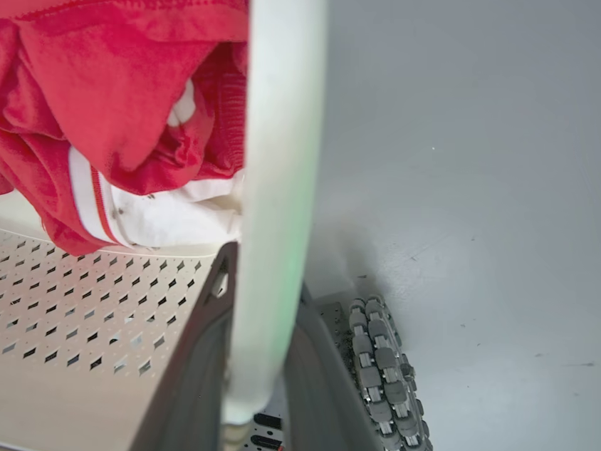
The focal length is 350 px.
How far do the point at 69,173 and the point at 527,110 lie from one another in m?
0.458

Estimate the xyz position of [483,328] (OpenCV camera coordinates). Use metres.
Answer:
(0.245, 0.139, 0.514)

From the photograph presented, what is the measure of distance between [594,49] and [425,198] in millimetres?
223

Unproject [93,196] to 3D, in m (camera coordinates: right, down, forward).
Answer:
(-0.123, -0.018, 0.194)

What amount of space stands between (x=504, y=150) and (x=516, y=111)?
43 millimetres

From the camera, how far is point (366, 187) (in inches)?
18.43

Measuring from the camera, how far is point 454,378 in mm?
549

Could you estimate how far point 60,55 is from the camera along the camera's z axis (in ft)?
0.469

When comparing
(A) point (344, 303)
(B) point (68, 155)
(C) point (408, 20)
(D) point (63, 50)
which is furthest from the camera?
(A) point (344, 303)

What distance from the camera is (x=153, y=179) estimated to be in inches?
7.12

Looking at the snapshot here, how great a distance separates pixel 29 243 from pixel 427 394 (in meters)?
0.566

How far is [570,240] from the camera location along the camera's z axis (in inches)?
18.18

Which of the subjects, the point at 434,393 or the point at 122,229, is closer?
the point at 122,229

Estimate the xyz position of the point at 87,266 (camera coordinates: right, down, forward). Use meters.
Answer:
(-0.142, 0.027, 0.217)

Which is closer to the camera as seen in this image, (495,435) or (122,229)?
(122,229)

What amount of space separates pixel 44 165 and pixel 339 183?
350mm

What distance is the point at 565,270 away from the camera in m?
0.474

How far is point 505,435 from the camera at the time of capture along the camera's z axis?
1.894 ft

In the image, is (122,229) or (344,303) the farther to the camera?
(344,303)

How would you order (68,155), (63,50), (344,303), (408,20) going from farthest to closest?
1. (344,303)
2. (408,20)
3. (68,155)
4. (63,50)

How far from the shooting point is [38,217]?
0.231 m

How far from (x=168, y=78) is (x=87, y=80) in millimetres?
37

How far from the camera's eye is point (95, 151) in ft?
0.527
